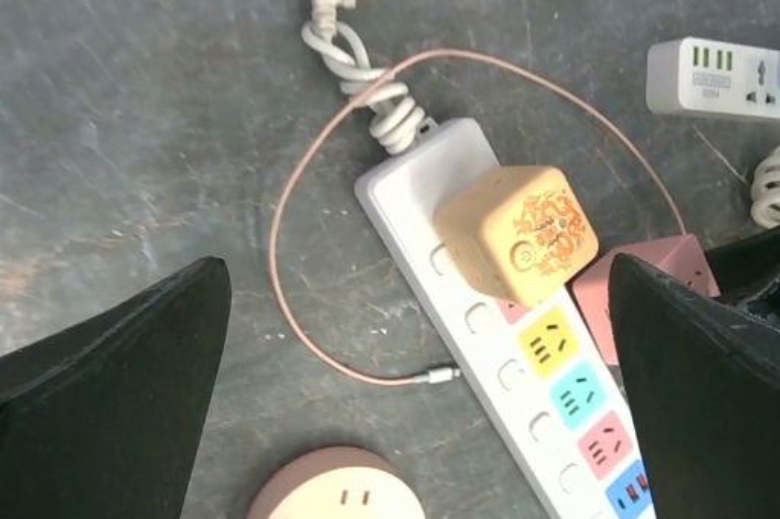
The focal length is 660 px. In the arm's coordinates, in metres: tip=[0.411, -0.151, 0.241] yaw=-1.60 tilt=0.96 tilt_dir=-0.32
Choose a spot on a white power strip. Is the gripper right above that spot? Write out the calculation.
White power strip: at (524, 349)
Where the gripper would land: (259, 232)
Gap right in the image ≈ 0.152 m
Gap up in the image ≈ -0.072 m
Image right, in the arm's axes = (cos(yaw), sin(yaw)) = (cos(-1.60), sin(-1.60)) = (-0.029, -1.000)
Image up, in the arm's axes = (-sin(yaw), cos(yaw)) = (1.000, -0.029)
Move = gap right × image right + gap up × image up = 0.152 × (-0.029, -1.000) + (-0.072) × (1.000, -0.029) = (-0.076, -0.150) m
Goal = tip + move = (0.411, -0.151) + (-0.076, -0.150) = (0.335, -0.301) m
Length of the move = √((-0.076)² + (-0.150)²) = 0.168 m
Lined up (within 0.02 m)? 0.168 ≥ 0.02, so no
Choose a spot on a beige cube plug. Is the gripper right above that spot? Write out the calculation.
Beige cube plug: at (515, 230)
Where the gripper would land: (259, 232)
Gap right in the image ≈ 0.109 m
Gap up in the image ≈ 0.002 m
Image right, in the arm's axes = (cos(yaw), sin(yaw)) = (cos(-1.60), sin(-1.60)) = (-0.029, -1.000)
Image up, in the arm's axes = (-sin(yaw), cos(yaw)) = (1.000, -0.029)
Move = gap right × image right + gap up × image up = 0.109 × (-0.029, -1.000) + 0.002 × (1.000, -0.029) = (-0.001, -0.109) m
Goal = tip + move = (0.411, -0.151) + (-0.001, -0.109) = (0.410, -0.260) m
Length of the move = √((-0.001)² + (-0.109)²) = 0.109 m
Lined up (within 0.02 m)? 0.109 ≥ 0.02, so no
